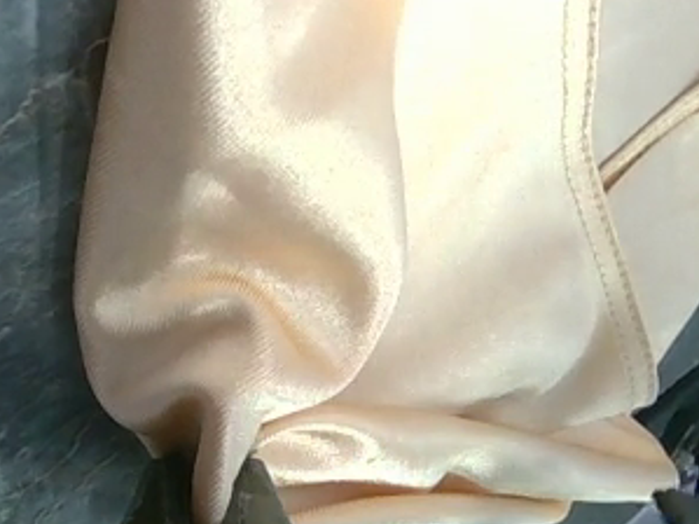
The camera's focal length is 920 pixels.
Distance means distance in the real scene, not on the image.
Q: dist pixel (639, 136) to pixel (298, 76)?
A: 12.2 centimetres
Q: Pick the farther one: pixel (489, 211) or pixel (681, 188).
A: pixel (681, 188)
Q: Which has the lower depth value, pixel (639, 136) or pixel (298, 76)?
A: pixel (298, 76)
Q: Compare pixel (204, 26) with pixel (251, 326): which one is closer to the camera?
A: pixel (204, 26)
